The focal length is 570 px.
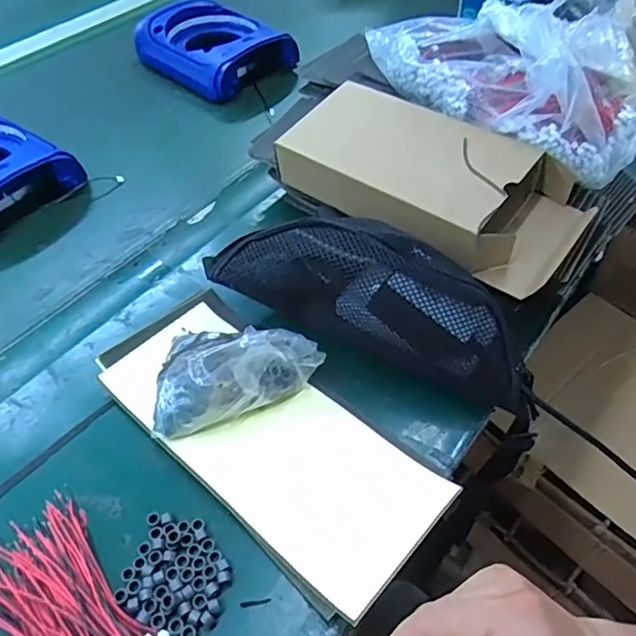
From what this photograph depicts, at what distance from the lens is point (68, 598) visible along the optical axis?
0.39m

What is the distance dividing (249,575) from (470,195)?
359 millimetres

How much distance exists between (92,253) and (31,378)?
6.61 inches

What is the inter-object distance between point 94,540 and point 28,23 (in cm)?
127.3

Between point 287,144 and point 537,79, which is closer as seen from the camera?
point 537,79

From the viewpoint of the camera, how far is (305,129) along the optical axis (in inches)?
22.12

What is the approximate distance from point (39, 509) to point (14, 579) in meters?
0.05

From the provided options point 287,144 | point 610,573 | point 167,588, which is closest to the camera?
point 167,588

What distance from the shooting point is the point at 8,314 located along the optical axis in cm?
57.0

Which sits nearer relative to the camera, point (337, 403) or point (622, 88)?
point (337, 403)

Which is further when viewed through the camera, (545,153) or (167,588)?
(545,153)

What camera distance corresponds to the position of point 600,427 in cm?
104.2

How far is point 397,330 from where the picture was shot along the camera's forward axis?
0.48 m

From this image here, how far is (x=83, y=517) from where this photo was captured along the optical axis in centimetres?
43.1

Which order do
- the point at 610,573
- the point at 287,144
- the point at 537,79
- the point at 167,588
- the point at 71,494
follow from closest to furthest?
the point at 167,588
the point at 71,494
the point at 537,79
the point at 287,144
the point at 610,573

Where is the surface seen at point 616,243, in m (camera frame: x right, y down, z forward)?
(0.642, -0.159, 1.220)

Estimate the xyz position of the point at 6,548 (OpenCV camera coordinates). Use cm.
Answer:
(-22.6, 16.8, 41.4)

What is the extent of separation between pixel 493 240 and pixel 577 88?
0.486 feet

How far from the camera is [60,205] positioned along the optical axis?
2.245 feet

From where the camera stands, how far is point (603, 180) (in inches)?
20.62

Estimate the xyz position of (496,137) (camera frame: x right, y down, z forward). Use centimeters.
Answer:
(16.8, -16.9, 53.5)

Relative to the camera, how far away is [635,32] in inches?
28.19

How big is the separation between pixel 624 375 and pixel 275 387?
79.1cm
